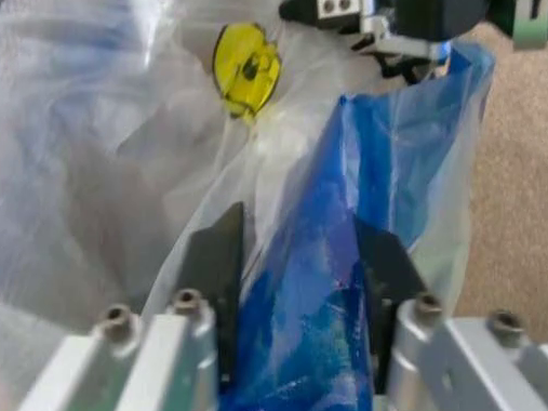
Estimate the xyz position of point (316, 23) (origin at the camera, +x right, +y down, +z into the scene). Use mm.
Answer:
(25, -81, 213)

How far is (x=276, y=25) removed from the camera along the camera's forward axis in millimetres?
224

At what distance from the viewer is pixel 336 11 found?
202 millimetres

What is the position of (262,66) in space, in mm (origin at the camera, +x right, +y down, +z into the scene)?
(-7, -64, 219)

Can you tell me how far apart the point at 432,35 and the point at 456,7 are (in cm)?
1.2

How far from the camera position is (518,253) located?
18.62 inches

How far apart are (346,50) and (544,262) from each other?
1.391ft

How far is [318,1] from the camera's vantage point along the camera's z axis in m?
0.208

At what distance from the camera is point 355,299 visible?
107 millimetres

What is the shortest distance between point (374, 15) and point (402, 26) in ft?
0.074

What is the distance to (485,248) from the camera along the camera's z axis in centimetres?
47.7

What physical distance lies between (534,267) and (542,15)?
1.353 ft

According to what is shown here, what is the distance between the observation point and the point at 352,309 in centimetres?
10.7

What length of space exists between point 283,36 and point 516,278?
1.373ft

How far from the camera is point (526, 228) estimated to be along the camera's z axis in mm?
483

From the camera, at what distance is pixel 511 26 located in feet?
0.505

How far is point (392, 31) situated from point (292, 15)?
6.5 cm

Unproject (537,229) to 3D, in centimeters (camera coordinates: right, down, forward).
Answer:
(35.5, 2.5, 48.2)
